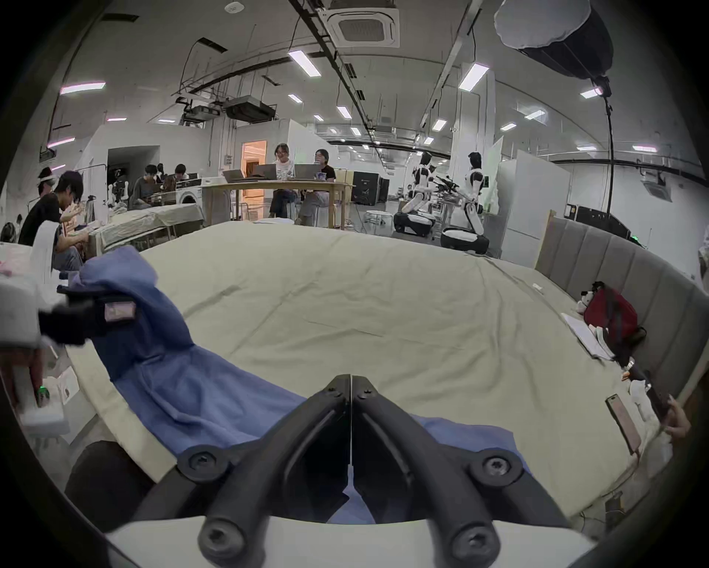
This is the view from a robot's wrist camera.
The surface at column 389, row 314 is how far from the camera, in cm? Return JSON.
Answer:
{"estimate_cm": 42.7}
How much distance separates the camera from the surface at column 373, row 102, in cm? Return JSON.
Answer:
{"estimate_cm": 627.8}
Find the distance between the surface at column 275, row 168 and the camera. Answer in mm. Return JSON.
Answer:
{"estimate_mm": 2072}
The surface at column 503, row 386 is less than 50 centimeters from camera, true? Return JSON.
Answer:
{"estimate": true}
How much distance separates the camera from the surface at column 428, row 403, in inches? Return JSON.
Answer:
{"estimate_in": 9.4}
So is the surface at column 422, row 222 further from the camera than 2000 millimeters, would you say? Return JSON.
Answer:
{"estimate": true}
